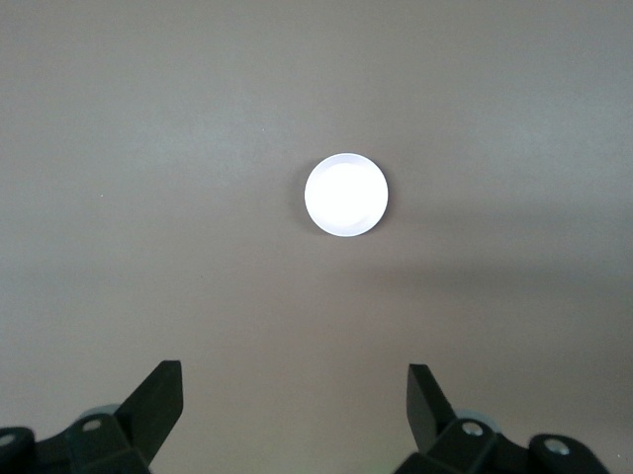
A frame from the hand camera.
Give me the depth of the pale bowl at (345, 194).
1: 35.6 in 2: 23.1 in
2
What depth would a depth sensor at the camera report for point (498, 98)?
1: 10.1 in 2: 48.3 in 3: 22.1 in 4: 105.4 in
3
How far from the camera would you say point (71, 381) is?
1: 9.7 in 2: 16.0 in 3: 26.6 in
3
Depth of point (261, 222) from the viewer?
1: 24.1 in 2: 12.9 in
1
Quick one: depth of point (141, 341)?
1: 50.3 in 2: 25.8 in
2
